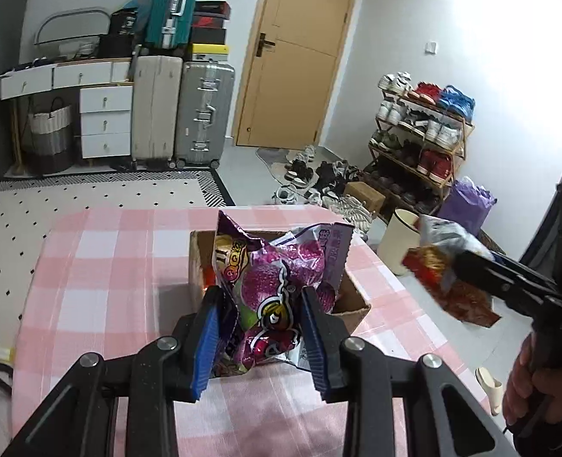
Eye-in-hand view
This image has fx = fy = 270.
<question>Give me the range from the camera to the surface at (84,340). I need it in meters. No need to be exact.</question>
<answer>I'd estimate 0.30 m.</answer>
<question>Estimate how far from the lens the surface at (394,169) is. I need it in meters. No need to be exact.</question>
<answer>Roughly 2.09 m.</answer>
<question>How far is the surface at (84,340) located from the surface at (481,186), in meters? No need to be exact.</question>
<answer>Estimated: 2.13 m.</answer>
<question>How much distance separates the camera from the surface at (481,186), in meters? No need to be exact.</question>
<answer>The surface at (481,186) sits about 1.45 m away.</answer>
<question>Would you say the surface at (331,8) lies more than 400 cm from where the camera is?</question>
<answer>no</answer>
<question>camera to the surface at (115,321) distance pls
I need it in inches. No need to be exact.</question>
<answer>It's roughly 14 in from the lens.</answer>
